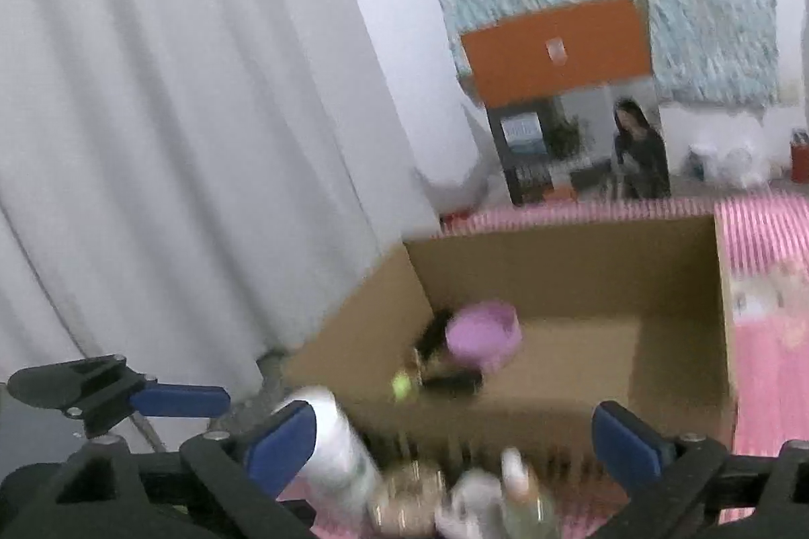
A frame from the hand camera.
Operator: Imagine someone sliding the purple bowl @ (x=484, y=330) over to the cardboard box @ (x=626, y=315). Right or left, in the image?
1: right
2: left
Robot: 1: right
Operator: Is the purple bowl @ (x=484, y=330) narrow enough relative to a 10 cm gripper opening?
1: Yes
2: No
Robot: 1: Yes
